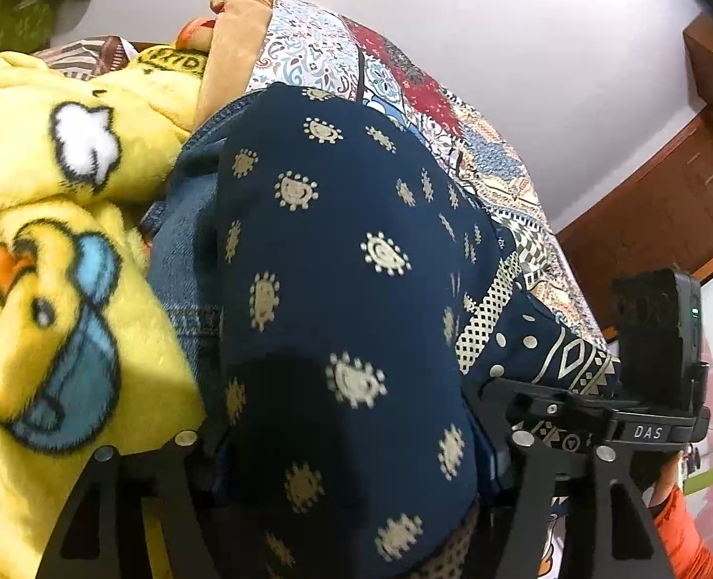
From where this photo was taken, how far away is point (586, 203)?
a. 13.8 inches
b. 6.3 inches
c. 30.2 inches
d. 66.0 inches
d
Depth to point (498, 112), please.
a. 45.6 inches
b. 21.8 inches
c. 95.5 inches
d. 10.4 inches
a
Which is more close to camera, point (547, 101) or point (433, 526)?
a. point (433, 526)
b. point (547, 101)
a
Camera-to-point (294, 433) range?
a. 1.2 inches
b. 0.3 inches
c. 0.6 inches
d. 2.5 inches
d
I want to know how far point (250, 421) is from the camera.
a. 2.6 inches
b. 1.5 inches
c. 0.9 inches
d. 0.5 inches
a
